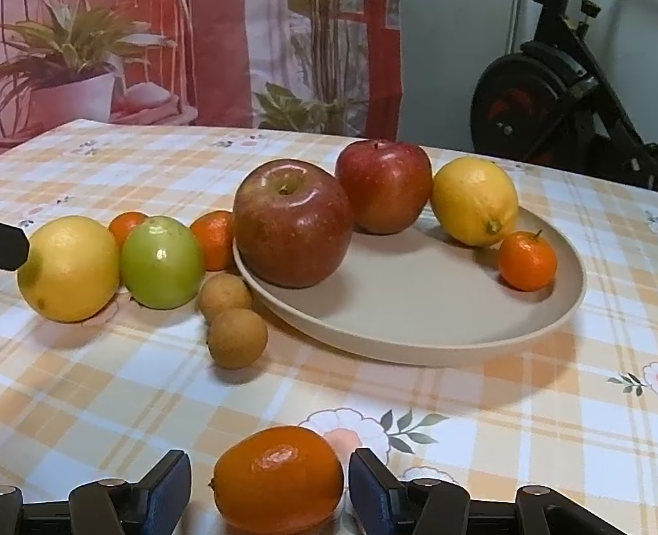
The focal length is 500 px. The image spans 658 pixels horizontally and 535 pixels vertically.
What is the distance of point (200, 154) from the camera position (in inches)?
19.46

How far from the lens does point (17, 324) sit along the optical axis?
245 millimetres

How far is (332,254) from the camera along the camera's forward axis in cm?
24.8

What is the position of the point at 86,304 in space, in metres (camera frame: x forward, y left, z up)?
(0.233, 0.122, -0.016)

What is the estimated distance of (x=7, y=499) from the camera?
0.228 ft

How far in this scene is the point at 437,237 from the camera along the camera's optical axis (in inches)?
12.67

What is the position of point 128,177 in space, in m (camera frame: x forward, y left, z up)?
(0.441, 0.185, 0.089)

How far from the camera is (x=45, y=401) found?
0.20 meters

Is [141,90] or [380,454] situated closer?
[380,454]

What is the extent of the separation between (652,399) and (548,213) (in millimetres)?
211

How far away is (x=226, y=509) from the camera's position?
0.12m

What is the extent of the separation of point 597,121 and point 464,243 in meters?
1.13

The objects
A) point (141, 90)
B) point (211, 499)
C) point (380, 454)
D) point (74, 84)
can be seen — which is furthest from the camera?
point (141, 90)

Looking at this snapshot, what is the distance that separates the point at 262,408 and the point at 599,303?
0.21m

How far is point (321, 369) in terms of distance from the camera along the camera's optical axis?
0.726ft

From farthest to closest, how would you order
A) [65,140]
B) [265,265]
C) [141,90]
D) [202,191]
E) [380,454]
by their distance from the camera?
[141,90] → [65,140] → [202,191] → [265,265] → [380,454]

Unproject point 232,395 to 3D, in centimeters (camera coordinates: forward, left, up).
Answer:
(20.5, 4.1, -5.4)

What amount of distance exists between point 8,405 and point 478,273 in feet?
0.86

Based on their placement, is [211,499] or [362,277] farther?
[362,277]

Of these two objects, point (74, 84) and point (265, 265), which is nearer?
point (265, 265)

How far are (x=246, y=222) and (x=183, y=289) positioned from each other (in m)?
0.05

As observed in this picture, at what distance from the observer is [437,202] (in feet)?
1.00

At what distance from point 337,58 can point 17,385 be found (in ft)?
3.07
